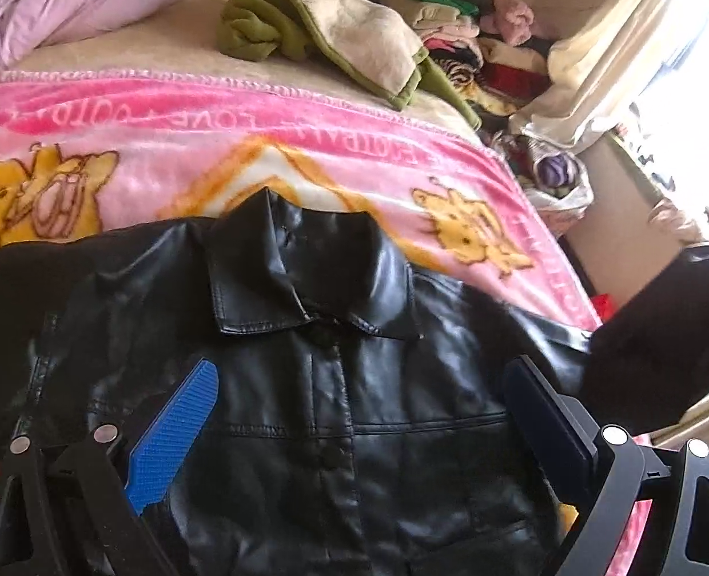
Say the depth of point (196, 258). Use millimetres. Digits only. 265
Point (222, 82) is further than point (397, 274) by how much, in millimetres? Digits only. 130
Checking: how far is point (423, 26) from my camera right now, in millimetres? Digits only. 1177
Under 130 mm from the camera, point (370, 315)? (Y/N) N.
